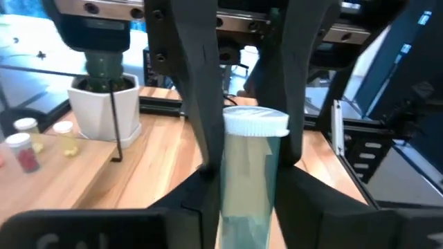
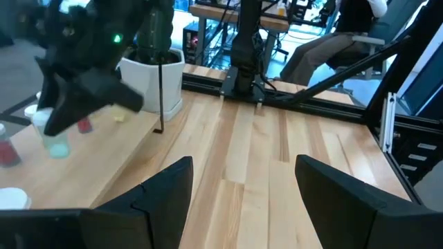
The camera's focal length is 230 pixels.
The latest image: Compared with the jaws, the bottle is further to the left in the image.
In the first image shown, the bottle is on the left.
